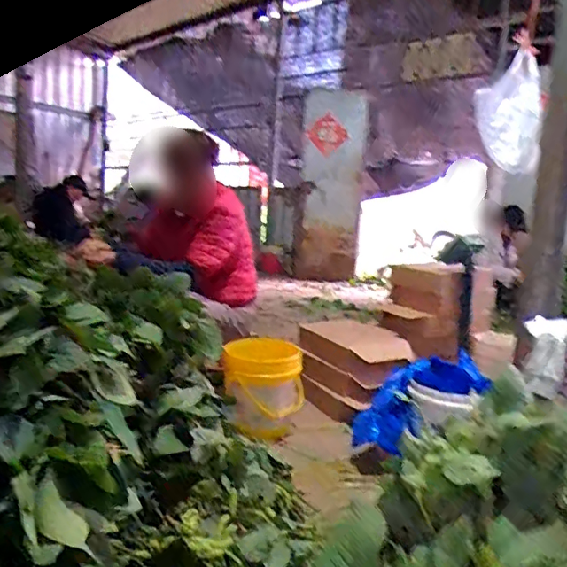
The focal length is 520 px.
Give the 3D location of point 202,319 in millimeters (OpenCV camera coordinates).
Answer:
(-211, 93, 1362)

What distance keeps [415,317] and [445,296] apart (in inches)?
5.48

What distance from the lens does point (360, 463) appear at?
4.730 feet

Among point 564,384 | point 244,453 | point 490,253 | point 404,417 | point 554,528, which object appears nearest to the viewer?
point 554,528

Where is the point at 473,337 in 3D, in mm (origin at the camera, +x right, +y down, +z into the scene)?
(698, 200, 1923)

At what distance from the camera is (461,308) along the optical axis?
1960 mm

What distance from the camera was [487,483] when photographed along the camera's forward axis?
1.996ft

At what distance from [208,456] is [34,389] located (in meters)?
0.409

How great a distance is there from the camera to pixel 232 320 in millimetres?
1628

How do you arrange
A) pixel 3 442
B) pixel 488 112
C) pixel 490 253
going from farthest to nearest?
1. pixel 490 253
2. pixel 488 112
3. pixel 3 442

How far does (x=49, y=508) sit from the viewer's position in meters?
0.609

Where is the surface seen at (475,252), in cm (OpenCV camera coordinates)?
(71.6, -11.7, 195.5)

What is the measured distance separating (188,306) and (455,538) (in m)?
0.883

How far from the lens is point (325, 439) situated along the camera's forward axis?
164.1cm

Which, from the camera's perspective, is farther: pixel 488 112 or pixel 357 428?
pixel 488 112

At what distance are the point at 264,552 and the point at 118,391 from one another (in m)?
0.348

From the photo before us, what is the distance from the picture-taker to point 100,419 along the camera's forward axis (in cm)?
74.2

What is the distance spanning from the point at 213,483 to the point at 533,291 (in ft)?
4.835

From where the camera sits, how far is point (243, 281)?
1.764 meters

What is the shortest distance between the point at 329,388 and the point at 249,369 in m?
0.307

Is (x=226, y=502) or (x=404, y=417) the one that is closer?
(x=226, y=502)

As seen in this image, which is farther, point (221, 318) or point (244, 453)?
point (221, 318)

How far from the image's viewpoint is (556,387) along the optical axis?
1165 mm
